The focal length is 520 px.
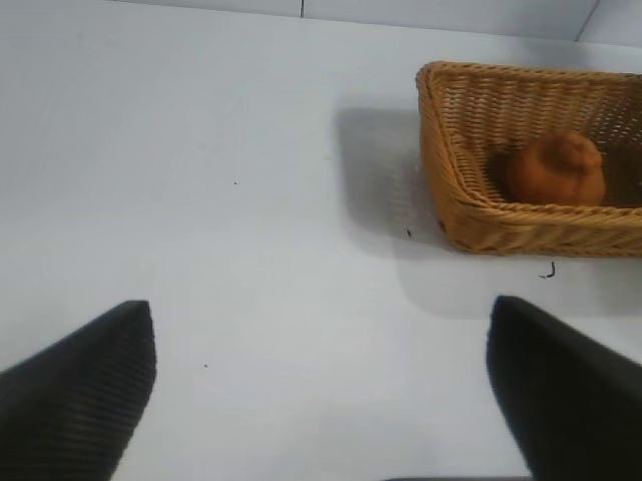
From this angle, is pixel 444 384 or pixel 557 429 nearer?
pixel 557 429

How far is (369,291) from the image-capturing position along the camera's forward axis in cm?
43.6

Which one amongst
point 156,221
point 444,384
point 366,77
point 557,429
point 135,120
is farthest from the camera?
point 366,77

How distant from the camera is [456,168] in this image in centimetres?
40.8

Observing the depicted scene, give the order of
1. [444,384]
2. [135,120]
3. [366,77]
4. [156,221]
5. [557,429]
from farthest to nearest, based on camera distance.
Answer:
[366,77] → [135,120] → [156,221] → [444,384] → [557,429]

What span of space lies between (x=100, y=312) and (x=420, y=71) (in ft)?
1.150

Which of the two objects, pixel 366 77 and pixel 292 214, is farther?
pixel 366 77

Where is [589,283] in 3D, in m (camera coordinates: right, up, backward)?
(0.240, -0.050, -0.468)

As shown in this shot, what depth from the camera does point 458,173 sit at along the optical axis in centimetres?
40.5

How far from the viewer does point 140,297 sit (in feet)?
1.343

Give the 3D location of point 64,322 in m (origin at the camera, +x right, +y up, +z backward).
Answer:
(-0.199, -0.072, -0.390)

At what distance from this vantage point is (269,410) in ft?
1.211

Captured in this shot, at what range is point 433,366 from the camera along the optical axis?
40.3 cm

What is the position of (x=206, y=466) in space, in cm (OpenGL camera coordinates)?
(-8.0, -16.0, -34.4)

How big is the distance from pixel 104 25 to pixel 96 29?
0.038 feet

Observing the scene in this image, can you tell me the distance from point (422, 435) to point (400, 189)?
236 millimetres

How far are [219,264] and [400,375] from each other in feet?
0.574

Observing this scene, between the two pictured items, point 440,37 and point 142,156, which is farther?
point 440,37

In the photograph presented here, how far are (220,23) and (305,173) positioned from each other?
273mm

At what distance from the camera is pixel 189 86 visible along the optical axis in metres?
0.569

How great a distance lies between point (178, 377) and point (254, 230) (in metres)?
0.143

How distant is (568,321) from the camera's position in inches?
17.40

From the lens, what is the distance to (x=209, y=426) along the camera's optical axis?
14.11 inches
